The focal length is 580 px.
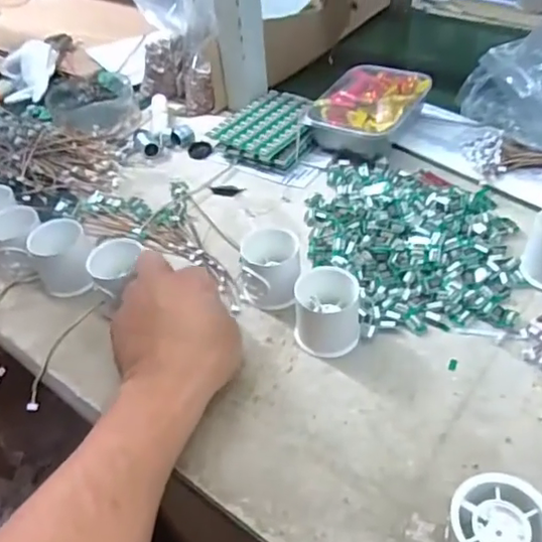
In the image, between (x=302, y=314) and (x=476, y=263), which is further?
(x=476, y=263)

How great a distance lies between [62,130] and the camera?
738mm

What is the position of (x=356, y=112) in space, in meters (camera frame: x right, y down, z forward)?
(0.097, -0.181, 0.656)

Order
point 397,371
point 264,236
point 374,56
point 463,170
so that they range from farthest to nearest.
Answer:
point 374,56 > point 463,170 > point 264,236 > point 397,371

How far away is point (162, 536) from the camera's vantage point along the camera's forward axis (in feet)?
3.14

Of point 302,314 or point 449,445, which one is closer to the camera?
point 449,445

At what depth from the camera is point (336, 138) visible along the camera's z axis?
662 millimetres

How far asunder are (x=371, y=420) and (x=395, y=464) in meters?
0.04

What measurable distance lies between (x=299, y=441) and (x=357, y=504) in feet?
0.20

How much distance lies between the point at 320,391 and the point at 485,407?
12.2 cm

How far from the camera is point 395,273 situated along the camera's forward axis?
514 millimetres

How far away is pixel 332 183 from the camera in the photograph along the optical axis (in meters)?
0.62

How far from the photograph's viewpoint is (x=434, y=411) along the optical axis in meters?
0.43

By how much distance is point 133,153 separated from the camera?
0.70 m

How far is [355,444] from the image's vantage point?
413 mm

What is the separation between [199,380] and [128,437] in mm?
64

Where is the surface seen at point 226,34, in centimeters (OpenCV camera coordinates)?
(-5.3, -27.9, 68.0)

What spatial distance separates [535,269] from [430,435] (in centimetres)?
18.8

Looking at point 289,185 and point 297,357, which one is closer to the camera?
point 297,357

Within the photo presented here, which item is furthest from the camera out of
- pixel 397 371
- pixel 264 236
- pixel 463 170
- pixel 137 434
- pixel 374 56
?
pixel 374 56

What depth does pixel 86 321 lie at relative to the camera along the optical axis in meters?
0.50

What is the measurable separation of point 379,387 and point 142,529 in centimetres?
20.1

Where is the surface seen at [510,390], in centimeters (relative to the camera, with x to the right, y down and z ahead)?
(18.1, 9.0, 43.6)
